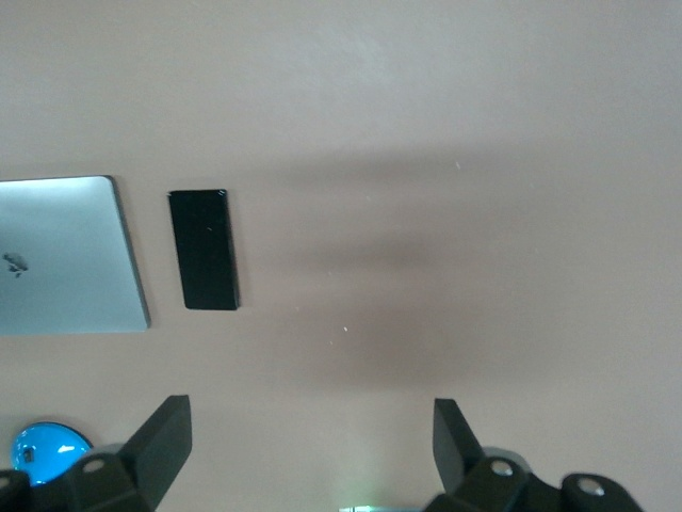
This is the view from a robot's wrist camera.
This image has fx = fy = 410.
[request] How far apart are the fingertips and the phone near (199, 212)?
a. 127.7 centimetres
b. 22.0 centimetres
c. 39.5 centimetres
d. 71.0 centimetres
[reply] c
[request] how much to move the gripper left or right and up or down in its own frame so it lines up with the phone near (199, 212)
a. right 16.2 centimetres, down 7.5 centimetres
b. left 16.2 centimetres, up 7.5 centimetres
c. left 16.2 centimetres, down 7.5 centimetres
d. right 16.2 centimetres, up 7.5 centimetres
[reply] b
